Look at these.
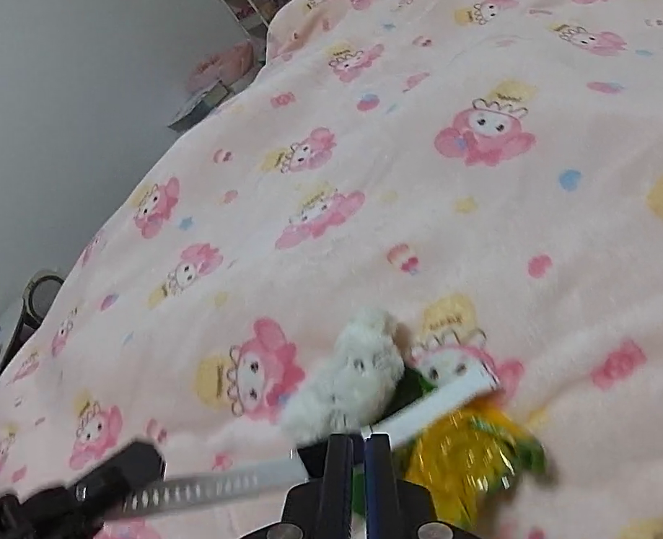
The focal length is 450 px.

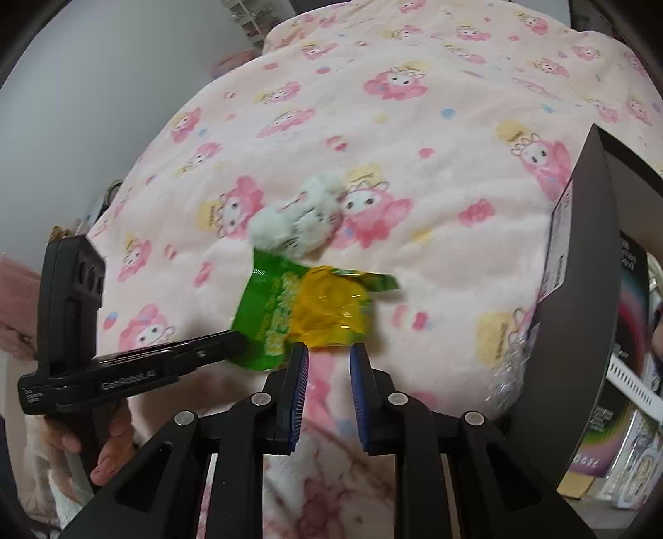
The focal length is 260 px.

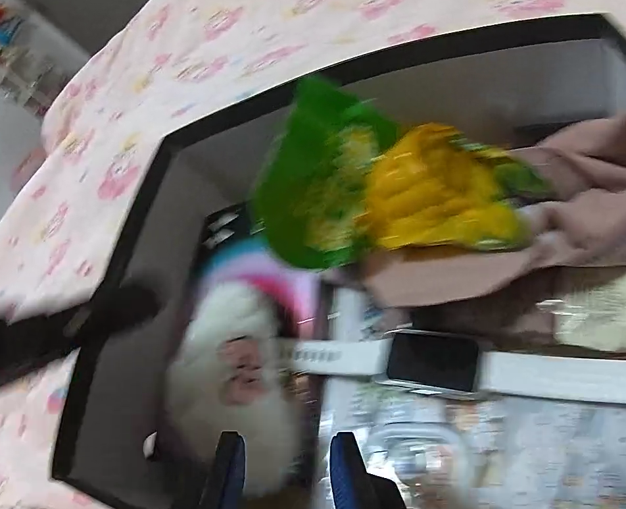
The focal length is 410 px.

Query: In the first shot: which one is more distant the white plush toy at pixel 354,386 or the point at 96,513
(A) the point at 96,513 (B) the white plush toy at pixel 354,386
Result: B
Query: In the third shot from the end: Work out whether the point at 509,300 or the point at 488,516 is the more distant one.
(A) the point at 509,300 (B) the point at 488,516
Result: A
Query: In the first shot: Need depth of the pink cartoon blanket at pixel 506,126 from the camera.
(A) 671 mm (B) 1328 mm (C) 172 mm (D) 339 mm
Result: D
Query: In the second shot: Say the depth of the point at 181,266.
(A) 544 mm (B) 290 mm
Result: B
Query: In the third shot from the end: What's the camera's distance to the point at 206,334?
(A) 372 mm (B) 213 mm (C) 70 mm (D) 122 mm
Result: A
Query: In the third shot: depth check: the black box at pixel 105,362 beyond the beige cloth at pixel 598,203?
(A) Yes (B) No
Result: A
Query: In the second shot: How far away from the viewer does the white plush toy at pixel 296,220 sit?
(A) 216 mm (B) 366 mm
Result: A
